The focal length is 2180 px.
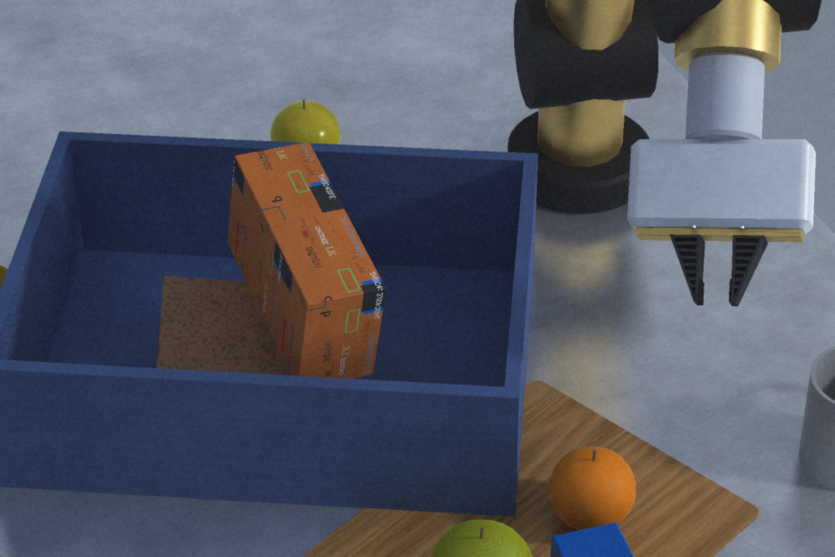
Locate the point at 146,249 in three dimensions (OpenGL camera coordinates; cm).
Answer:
(-23.4, 2.5, -188.1)

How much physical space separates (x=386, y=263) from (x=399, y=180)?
8.9 centimetres

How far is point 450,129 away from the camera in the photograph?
6.666ft

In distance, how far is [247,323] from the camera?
5.454 ft

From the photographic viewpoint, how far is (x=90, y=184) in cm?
184.2

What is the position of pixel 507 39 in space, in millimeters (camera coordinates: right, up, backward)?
(89, 235, -2150)

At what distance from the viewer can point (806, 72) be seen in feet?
11.803

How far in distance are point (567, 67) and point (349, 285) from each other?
37.3 centimetres

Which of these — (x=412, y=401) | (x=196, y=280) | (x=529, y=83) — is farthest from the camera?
(x=529, y=83)

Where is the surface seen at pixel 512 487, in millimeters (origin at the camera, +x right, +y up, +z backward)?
(71, -155, -1620)

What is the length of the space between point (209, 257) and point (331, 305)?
340 mm

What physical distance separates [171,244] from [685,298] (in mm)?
441

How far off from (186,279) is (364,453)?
0.203m

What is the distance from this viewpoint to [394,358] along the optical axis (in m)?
1.775

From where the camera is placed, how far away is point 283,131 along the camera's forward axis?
1948mm

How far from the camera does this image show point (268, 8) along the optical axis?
2197mm

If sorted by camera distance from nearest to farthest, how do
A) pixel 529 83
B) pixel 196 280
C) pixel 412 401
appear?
pixel 412 401
pixel 196 280
pixel 529 83

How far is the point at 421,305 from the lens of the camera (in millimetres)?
1828

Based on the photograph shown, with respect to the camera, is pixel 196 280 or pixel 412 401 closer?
pixel 412 401

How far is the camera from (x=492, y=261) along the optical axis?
185.6 centimetres

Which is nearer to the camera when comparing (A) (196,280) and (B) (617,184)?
(A) (196,280)

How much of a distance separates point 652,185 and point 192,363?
1.207 ft
